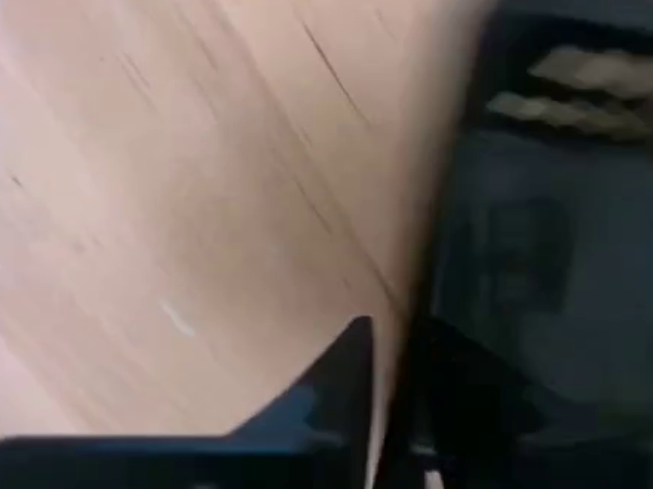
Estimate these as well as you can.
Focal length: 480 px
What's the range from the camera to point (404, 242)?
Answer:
12.0 cm.
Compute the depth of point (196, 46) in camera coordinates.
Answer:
11.1 cm.
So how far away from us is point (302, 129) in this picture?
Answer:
11.5 cm.
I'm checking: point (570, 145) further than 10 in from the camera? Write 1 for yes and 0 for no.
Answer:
0
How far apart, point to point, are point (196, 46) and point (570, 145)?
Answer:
9.0 cm.
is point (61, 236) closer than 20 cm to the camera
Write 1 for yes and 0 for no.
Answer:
1
